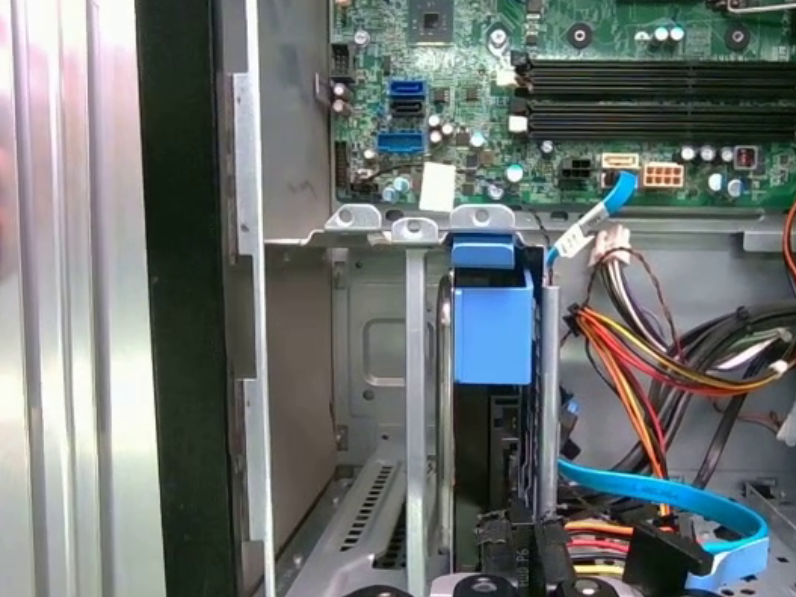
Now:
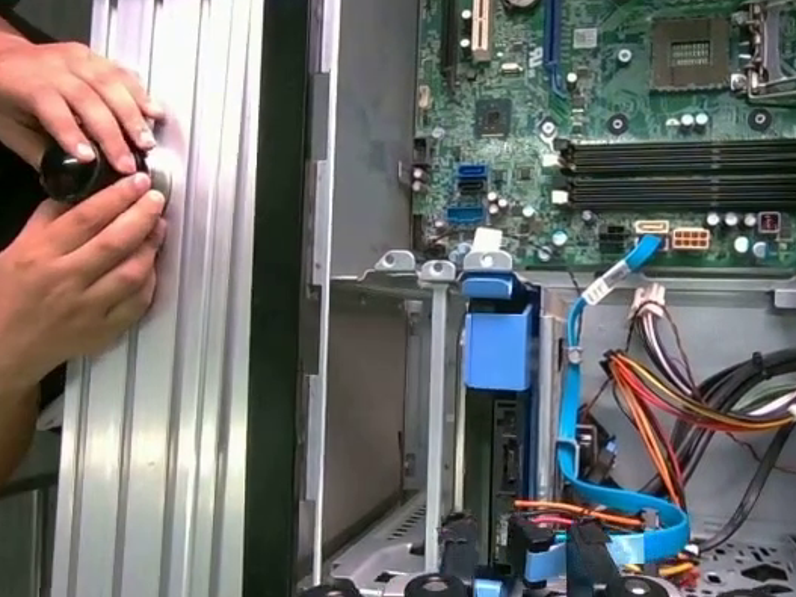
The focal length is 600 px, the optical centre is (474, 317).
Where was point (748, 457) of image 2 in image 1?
[709, 407]
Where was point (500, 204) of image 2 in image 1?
[444, 131]
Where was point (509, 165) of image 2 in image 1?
[452, 82]
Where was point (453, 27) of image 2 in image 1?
out of view
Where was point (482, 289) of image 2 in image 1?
[477, 257]
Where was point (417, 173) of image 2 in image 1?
[338, 89]
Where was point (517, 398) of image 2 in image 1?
[519, 392]
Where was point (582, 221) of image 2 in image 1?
[539, 153]
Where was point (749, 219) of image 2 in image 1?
[726, 154]
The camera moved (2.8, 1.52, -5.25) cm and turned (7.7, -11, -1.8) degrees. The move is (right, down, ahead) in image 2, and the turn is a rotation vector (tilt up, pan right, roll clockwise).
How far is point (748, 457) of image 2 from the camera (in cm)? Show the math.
Same point in image 1: (709, 407)
Lens distortion: small
With the camera's turn undone = (709, 407) rotated by (-7.7, 11, 1.8) degrees = (861, 517)
Disparity in x = 861 - 748 = 113 px
Pixels from centre = 861 - 474 = 387 px
Depth = (focal length * move right - pixels from centre * move ahead) / disparity = (600 * 2.8 - 387 * (-5.25)) / 113 = (1680 - (-2031.75)) / 113 = 3711.75 / 113 = 32.8 cm
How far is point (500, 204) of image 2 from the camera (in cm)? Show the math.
Same point in image 1: (444, 131)
Lens distortion: small
With the camera's turn undone = (444, 131) rotated by (-7.7, 11, 1.8) degrees = (564, 216)
Disparity in x = 564 - 500 = 64 px
Pixels from centre = 564 - 474 = 90 px
Depth = (focal length * move right - pixels from centre * move ahead) / disparity = (600 * 2.8 - 90 * (-5.25)) / 64 = (1680 - (-472.5)) / 64 = 2152.5 / 64 = 33.6 cm
